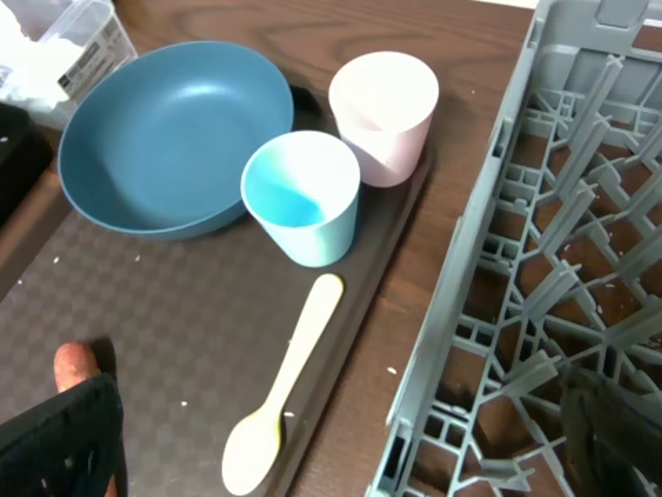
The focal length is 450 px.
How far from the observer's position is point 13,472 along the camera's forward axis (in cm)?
6.5

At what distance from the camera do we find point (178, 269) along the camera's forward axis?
14.31 inches

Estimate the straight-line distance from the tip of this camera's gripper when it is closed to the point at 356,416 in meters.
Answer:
0.219

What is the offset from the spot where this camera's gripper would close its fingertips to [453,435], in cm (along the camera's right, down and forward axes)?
(7.6, 8.3, 18.4)

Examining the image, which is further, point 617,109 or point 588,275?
point 617,109

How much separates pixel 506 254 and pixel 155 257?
27.9 cm

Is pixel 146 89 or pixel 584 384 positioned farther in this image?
pixel 146 89

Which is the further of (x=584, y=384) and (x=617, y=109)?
(x=617, y=109)

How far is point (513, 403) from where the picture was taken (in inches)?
11.46

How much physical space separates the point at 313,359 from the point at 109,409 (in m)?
0.232

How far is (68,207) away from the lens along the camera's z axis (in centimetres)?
40.3

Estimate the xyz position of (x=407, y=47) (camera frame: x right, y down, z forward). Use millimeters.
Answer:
(76, -200, 443)

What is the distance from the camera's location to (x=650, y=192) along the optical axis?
12.06 inches

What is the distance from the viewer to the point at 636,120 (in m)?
0.361

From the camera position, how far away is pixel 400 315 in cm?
32.6

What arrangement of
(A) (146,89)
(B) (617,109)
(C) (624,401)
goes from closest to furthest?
(C) (624,401)
(B) (617,109)
(A) (146,89)

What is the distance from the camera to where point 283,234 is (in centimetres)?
28.4

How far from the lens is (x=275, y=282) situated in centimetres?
34.8

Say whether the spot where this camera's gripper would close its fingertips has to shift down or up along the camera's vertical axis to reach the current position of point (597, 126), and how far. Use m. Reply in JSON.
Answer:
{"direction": "up", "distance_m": 0.112}

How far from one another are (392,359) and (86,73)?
1.231ft

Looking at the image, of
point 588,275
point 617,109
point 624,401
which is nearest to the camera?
point 624,401

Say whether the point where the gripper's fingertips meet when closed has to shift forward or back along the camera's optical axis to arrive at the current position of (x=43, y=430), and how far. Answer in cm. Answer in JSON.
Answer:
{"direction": "back", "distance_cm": 2.4}

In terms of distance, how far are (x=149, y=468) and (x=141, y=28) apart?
0.462 m

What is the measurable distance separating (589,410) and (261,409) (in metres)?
0.253

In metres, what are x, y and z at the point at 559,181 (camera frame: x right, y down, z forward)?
(0.172, -0.050, 0.334)

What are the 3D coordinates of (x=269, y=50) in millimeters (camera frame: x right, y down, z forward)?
(-64, -207, 466)

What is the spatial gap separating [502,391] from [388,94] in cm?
23.2
